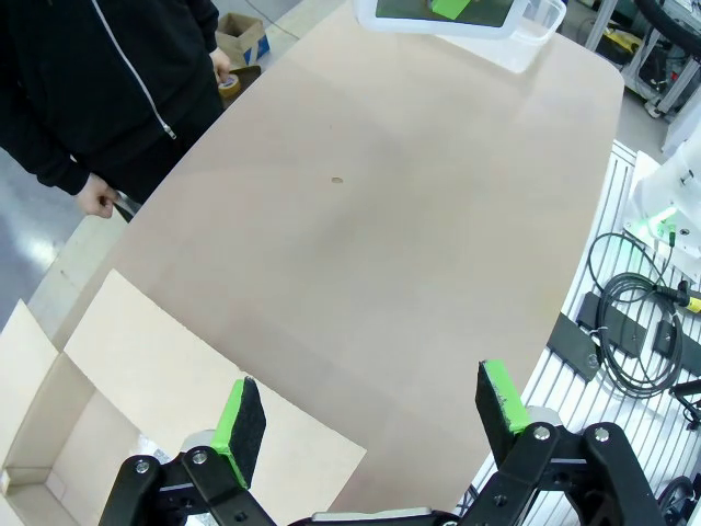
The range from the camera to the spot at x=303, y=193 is 0.55m.
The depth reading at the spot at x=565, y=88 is 0.61m.
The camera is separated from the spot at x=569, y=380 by 0.58m.
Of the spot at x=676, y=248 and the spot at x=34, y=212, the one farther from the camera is the spot at x=34, y=212.
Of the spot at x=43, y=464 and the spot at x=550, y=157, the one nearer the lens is the spot at x=43, y=464.
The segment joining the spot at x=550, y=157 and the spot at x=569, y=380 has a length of 0.37m.
